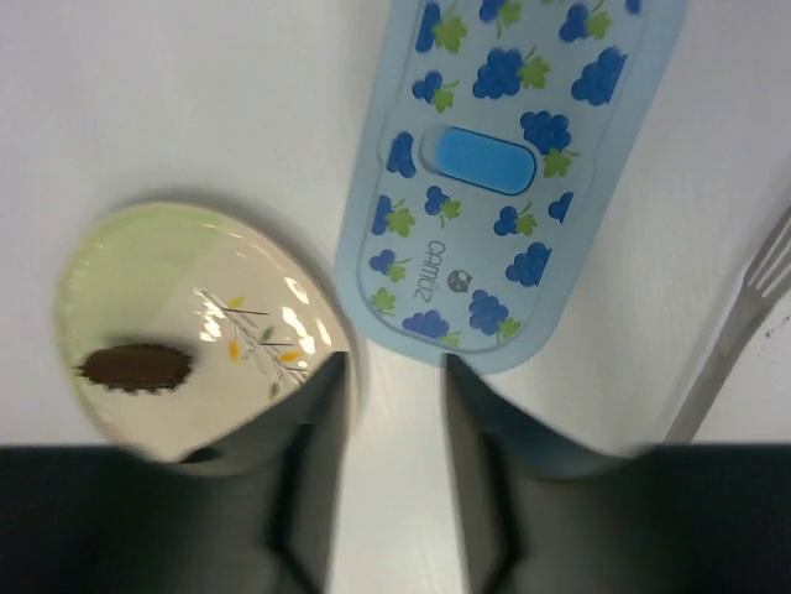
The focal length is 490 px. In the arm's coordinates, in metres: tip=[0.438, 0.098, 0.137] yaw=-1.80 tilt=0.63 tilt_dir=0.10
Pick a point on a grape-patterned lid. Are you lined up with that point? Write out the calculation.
Grape-patterned lid: at (509, 104)
Where the gripper would land if lowered straight down: (433, 303)
Offset right in the image ≈ 0.028 m
Offset up in the image ≈ 0.082 m
Image right, in the arm's axes = (cos(yaw), sin(yaw)) = (cos(-1.80), sin(-1.80)) = (-0.227, -0.974)
Image up, in the arm's axes = (-sin(yaw), cos(yaw)) = (0.974, -0.227)
Move = offset right × image right + offset up × image up = 0.028 × (-0.227, -0.974) + 0.082 × (0.974, -0.227) = (0.074, -0.046) m
New position = tip + move = (0.438, 0.098) + (0.074, -0.046) = (0.512, 0.052) m
Distance to move = √(0.074² + (-0.046)²) = 0.087 m
Lined up (within 0.02 m)? 0.087 ≥ 0.02, so no
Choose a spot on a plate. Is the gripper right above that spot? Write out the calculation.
Plate: at (179, 275)
Where the gripper would land if lowered straight down: (433, 303)
Offset right in the image ≈ -0.159 m
Offset up in the image ≈ -0.003 m
Image right, in the arm's axes = (cos(yaw), sin(yaw)) = (cos(-1.80), sin(-1.80)) = (-0.227, -0.974)
Image up, in the arm's axes = (-sin(yaw), cos(yaw)) = (0.974, -0.227)
Move = offset right × image right + offset up × image up = -0.159 × (-0.227, -0.974) + (-0.003) × (0.974, -0.227) = (0.033, 0.156) m
New position = tip + move = (0.438, 0.098) + (0.033, 0.156) = (0.471, 0.254) m
Distance to move = √(0.033² + 0.156²) = 0.159 m
Lined up (within 0.02 m)? 0.159 ≥ 0.02, so no
